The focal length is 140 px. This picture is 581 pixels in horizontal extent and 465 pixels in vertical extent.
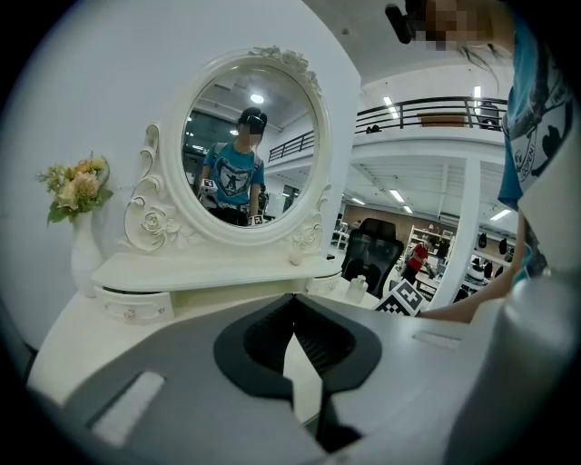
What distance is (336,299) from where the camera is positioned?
460 millimetres

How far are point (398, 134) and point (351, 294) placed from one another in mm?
2759

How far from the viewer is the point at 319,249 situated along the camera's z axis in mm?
611

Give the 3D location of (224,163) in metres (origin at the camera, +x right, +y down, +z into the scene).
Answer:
(-0.195, -0.191, 0.350)

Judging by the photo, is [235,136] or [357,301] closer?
[235,136]

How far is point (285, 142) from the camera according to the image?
1.431ft

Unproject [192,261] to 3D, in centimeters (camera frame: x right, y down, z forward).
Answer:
(-27.2, 8.6, 32.4)

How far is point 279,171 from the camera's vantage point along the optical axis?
1.488 feet

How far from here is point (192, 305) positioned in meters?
0.274

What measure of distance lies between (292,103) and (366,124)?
3.286 metres

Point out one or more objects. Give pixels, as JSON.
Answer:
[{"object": "railed mezzanine", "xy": [427, 114]}]

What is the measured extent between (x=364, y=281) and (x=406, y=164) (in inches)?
113.56

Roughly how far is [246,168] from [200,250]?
0.912 ft

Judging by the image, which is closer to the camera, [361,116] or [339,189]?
[339,189]

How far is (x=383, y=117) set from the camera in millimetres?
2087

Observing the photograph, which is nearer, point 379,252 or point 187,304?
point 187,304

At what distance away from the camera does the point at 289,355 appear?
220mm

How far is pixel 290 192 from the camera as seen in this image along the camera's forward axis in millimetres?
496
